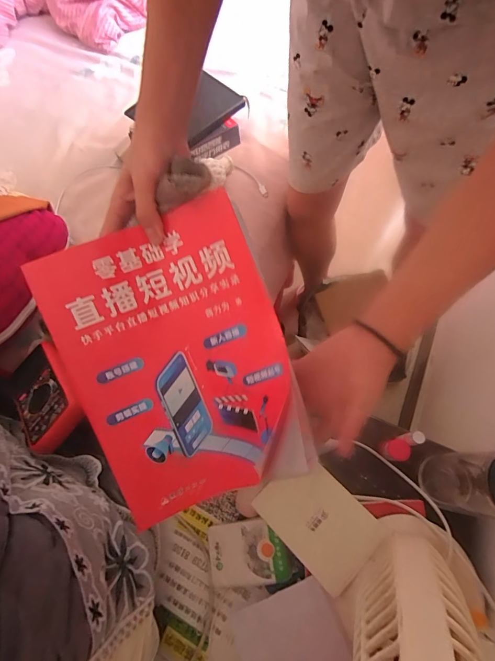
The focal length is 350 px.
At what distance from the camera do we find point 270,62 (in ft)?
2.714

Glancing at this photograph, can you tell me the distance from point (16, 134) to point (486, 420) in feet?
3.650

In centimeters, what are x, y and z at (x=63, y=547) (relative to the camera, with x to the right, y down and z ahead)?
(-16.8, 19.7, 31.5)

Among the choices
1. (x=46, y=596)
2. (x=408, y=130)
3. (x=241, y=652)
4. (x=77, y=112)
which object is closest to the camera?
(x=46, y=596)

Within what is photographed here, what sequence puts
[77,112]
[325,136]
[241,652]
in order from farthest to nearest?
[77,112], [325,136], [241,652]

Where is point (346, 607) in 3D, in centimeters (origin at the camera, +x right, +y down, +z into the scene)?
(12.2, 34.1, 42.6)

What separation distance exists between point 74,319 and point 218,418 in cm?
17.3

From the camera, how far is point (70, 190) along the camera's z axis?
720 millimetres

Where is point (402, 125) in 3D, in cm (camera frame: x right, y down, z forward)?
(21.3, -28.1, 47.5)

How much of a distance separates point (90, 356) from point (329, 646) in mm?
454

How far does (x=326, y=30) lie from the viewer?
0.425 meters

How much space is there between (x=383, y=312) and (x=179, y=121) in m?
0.283

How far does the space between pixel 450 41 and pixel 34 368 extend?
72.4 cm

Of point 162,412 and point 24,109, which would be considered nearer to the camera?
point 162,412

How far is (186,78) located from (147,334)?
25.8 centimetres

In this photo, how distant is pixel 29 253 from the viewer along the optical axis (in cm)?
56.0

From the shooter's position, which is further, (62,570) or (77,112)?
(77,112)

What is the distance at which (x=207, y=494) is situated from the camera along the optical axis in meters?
0.364

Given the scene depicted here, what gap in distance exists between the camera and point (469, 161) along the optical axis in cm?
48.6

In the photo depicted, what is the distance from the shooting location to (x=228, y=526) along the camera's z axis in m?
0.472

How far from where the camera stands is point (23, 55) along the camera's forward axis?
0.926 meters

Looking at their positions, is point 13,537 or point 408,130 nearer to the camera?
point 13,537

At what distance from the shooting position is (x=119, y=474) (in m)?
0.347
